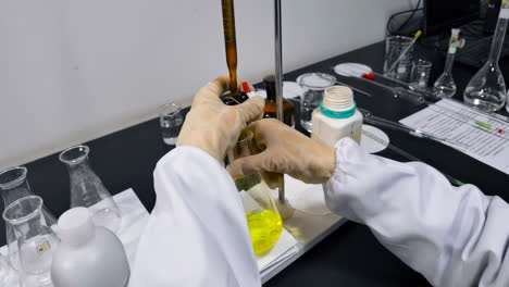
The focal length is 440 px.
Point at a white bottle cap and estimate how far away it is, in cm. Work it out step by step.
Location: (76, 226)
Opposite edges: (67, 244), (85, 208)
Span in pixels = sqrt((85 - 67)^2 + (244 - 208)^2) = 40 px
Actual span ≈ 3.9 cm
Distance from the camera = focal length * actual span / span in pixels = 440 * 3.9 / 40 = 42.9 cm
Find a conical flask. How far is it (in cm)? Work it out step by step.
Location: (89, 188)
Opposite edges: (67, 149), (114, 232)
Span in pixels = sqrt((114 - 67)^2 + (232 - 149)^2) = 95 px
Actual span ≈ 13.3 cm
Distance from the camera = focal length * actual span / span in pixels = 440 * 13.3 / 95 = 61.6 cm
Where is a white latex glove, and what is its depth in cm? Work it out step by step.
Location: (285, 154)
Opposite edges: (234, 161), (335, 162)
Span in pixels = sqrt((335 - 234)^2 + (162 - 161)^2) = 101 px
Actual span ≈ 12.4 cm
Distance from the camera = focal length * actual span / span in pixels = 440 * 12.4 / 101 = 54.0 cm
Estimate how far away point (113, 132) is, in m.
0.844
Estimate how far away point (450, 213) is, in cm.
49.6
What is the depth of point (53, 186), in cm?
69.2
